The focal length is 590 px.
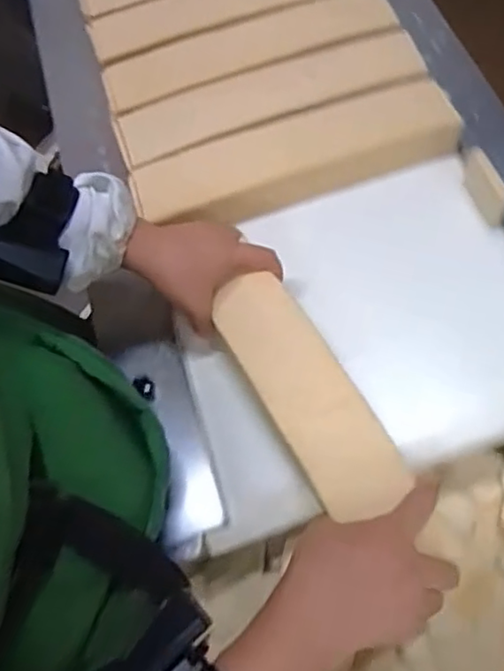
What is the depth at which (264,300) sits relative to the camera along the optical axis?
1.848ft

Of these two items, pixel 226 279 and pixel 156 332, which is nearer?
pixel 226 279

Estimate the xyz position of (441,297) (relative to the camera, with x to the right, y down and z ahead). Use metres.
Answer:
(0.209, -0.042, 0.638)

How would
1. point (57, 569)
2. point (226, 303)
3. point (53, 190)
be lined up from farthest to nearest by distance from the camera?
point (226, 303) → point (53, 190) → point (57, 569)

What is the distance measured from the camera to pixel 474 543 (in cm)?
69.0

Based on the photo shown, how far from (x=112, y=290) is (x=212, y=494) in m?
0.240

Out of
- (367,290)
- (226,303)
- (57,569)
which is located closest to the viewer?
(57,569)

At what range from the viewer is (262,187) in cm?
63.0

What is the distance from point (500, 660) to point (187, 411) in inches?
17.08

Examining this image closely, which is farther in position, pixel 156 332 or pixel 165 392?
pixel 156 332

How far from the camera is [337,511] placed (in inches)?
19.41

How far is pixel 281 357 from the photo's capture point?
21.46 inches

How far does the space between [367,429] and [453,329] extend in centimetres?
18.7

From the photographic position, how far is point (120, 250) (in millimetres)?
502

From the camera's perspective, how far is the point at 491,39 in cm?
190.4

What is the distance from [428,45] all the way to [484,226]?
28.1cm

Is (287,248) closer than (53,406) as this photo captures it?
No

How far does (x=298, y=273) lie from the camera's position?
2.230ft

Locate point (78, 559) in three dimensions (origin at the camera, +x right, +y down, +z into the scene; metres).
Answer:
(-0.106, 0.136, 0.413)

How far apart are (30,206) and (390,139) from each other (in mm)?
374

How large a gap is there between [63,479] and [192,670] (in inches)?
5.57

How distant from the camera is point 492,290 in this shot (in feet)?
2.041

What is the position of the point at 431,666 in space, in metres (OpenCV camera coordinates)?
(0.191, 0.342, 0.668)
